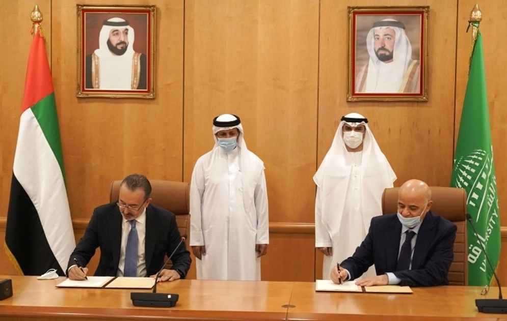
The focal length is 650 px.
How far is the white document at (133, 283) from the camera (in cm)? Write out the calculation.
Edge pixels: (109, 283), (154, 283)
Physical span across the line of sight ~ 21.9 cm
Span in pixels = 154 - 109 = 45 px
Depth = focal length * physical span / span in pixels = 650 * 21.9 / 45 = 316.3 cm
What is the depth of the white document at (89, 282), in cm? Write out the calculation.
Edge pixels: (55, 286), (115, 277)
Physical span across the line of sight ~ 28.7 cm
Span in pixels = sqrt((115 - 55)**2 + (286 - 277)**2) = 61 px
Depth = focal length * physical span / span in pixels = 650 * 28.7 / 61 = 305.8 cm
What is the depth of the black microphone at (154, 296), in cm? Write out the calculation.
Edge pixels: (186, 237), (130, 297)
Physical span across the line of sight ~ 34.0 cm
Span in pixels = sqrt((186 - 130)**2 + (297 - 237)**2) = 82 px
Depth = focal length * physical span / span in pixels = 650 * 34.0 / 82 = 269.5 cm
